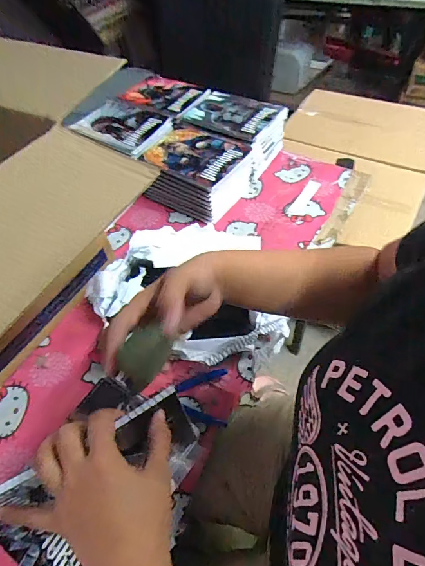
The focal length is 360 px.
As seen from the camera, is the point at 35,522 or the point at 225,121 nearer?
the point at 35,522

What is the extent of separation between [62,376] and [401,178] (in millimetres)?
1062

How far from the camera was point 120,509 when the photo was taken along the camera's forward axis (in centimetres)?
25.6

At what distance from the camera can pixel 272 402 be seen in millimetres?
579

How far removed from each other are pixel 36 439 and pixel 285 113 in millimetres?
798

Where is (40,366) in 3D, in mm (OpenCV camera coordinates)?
(-285, 138, 591)

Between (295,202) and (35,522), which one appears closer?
(35,522)

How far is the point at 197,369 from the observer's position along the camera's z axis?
22.10 inches

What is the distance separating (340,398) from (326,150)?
1147mm

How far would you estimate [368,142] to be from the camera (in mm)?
1247

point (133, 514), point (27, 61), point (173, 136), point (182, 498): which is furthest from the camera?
point (173, 136)

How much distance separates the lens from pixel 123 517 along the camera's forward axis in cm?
25.3

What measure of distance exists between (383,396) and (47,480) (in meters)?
0.252

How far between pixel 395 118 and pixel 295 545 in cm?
144.6

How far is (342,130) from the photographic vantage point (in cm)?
124.9

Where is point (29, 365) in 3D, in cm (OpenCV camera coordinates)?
(-30.4, 13.7, 59.4)

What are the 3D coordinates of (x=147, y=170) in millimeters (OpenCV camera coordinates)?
(-83, -144, 454)

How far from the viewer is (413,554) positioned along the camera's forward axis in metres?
0.166

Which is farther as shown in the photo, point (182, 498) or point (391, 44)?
point (391, 44)

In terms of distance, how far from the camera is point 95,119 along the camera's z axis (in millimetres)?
831

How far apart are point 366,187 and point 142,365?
72.6 centimetres

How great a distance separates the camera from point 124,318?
320 millimetres

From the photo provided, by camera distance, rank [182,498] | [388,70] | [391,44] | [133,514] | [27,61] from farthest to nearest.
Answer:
[388,70]
[391,44]
[27,61]
[182,498]
[133,514]
